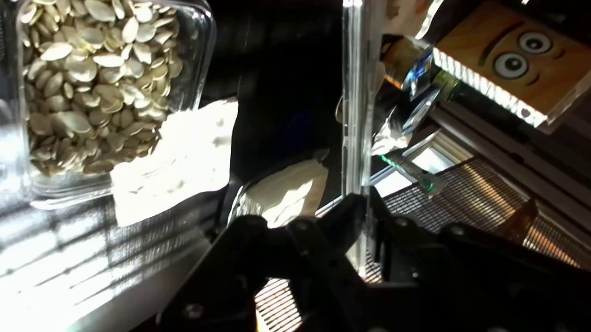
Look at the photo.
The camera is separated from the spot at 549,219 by 2239 millimetres.
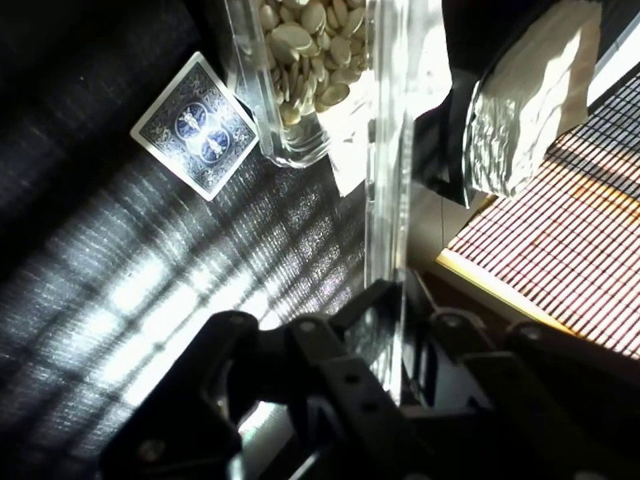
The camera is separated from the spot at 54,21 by 221 millimetres.
